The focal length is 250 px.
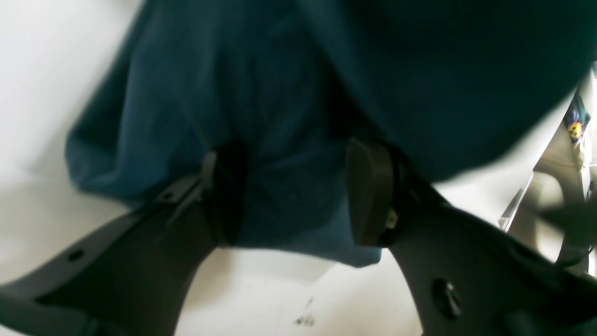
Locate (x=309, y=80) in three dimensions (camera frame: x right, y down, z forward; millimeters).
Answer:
(3, -40, 111)

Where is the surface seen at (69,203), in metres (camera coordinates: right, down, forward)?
(-0.088, 0.012, 0.094)

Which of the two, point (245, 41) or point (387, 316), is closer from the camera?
point (245, 41)

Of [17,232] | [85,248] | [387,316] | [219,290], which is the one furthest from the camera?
[387,316]

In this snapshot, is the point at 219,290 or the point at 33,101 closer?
the point at 33,101

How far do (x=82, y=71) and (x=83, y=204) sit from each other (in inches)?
2.05

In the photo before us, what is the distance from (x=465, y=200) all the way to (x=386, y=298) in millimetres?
122

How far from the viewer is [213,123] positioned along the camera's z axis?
0.102 meters

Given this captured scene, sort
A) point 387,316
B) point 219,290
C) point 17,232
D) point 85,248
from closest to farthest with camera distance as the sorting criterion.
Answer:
point 85,248 → point 17,232 → point 219,290 → point 387,316

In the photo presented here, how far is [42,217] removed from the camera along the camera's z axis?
9.3 centimetres

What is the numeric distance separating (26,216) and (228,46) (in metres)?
0.098

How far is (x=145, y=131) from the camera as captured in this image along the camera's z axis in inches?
3.68

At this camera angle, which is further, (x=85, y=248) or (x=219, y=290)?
(x=219, y=290)

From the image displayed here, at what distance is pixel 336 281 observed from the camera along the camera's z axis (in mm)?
166

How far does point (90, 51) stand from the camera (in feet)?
0.326

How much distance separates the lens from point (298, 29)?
0.107 metres

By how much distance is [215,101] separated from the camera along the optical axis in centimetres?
10.1

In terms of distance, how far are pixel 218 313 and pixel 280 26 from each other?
14.0cm

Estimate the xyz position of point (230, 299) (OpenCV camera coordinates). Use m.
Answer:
(-0.038, 0.068, 0.133)

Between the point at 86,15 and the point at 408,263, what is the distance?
152 millimetres

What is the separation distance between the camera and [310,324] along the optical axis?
156 millimetres

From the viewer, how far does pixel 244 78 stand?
0.344 ft
